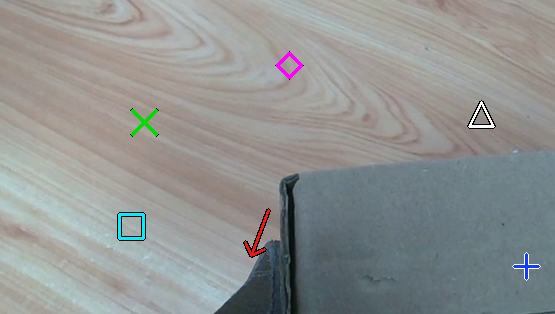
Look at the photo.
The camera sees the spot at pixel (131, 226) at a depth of 222mm.
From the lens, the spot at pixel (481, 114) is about 234mm away.
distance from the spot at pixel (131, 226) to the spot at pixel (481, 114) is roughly 178mm
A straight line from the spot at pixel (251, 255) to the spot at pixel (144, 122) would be 85mm long.
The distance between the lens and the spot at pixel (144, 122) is 240mm.
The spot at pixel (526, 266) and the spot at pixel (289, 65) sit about 185mm from each other.
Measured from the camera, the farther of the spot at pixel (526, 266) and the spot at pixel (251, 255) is the spot at pixel (251, 255).
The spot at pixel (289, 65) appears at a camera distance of 247mm.
